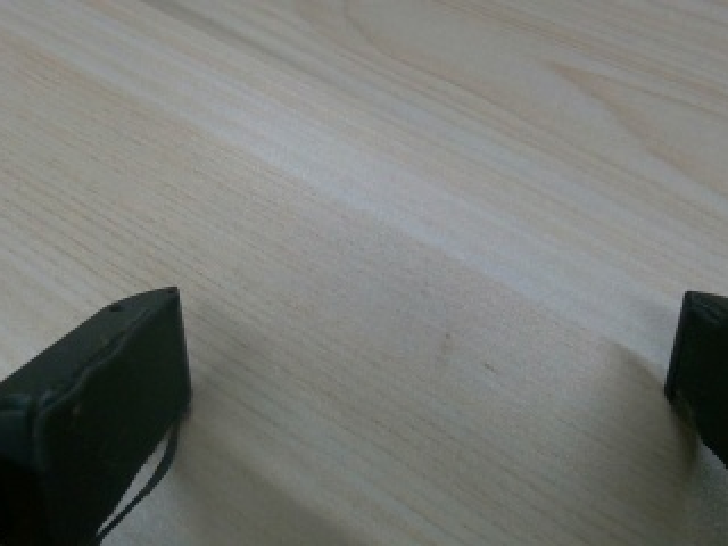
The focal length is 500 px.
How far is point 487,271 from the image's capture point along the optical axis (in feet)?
0.357

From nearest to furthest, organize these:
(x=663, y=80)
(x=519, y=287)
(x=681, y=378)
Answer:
(x=681, y=378) < (x=519, y=287) < (x=663, y=80)

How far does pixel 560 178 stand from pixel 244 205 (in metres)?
0.077

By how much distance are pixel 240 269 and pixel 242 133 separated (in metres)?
0.040

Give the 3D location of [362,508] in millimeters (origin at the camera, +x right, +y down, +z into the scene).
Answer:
(0, 42, 88)

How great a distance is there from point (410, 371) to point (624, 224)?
0.062 metres

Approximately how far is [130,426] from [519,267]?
8.1 centimetres

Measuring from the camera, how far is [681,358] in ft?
0.262

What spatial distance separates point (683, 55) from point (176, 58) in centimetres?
14.6

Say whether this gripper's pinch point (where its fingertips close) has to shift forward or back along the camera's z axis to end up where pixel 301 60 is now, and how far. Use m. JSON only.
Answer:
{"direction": "forward", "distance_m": 0.029}

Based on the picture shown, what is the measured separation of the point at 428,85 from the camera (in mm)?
135

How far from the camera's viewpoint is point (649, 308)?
0.104m

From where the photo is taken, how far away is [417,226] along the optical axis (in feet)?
0.376

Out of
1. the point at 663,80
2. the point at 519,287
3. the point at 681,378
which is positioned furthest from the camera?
the point at 663,80

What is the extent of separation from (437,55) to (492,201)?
52mm

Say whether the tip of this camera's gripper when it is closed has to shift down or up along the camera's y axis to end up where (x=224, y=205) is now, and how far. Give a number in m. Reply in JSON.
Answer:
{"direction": "up", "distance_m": 0.022}

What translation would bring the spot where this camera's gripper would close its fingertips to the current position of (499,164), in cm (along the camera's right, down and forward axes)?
(2.1, -3.3, 1.0)

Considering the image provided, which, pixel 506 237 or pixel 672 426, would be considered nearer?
pixel 672 426

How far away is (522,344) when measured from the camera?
101mm

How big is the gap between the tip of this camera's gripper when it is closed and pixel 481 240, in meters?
0.020

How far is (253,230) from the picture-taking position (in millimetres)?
116

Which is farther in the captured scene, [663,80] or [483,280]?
[663,80]

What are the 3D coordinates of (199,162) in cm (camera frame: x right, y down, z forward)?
(-4.1, -2.8, 12.5)

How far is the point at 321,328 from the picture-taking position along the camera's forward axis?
10.4 cm

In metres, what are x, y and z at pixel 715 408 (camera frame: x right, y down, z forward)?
(0.054, 0.021, 0.073)

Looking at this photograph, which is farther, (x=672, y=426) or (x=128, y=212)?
(x=128, y=212)

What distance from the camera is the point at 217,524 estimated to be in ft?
0.289
